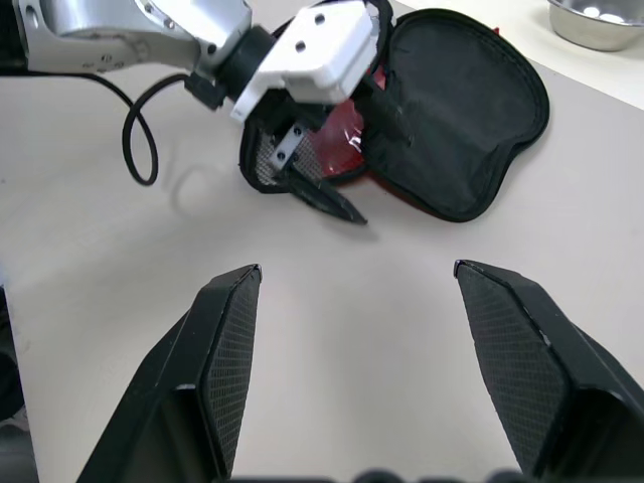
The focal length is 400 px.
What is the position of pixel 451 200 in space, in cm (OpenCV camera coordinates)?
(10.7, -3.0, 30.5)

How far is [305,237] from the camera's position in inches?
11.95

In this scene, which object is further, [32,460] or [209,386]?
[32,460]

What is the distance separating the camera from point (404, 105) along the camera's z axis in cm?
34.4

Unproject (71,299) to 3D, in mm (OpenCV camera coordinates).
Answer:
(-164, 41, 271)

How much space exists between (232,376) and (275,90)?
19.6cm

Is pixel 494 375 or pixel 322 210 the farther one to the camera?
pixel 322 210

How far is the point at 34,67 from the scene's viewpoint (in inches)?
8.09

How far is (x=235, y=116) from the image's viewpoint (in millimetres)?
241

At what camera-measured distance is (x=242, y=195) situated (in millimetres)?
330

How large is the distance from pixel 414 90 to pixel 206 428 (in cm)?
35.7

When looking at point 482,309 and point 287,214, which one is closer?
point 482,309

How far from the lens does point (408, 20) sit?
377 millimetres

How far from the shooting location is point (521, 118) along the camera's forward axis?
372mm

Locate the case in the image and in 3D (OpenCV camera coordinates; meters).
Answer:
(459, 132), at (0.126, -0.092, 0.337)

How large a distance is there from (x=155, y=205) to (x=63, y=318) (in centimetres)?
10.7

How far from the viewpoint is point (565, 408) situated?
0.06 metres

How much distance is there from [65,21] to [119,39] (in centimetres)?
2.5
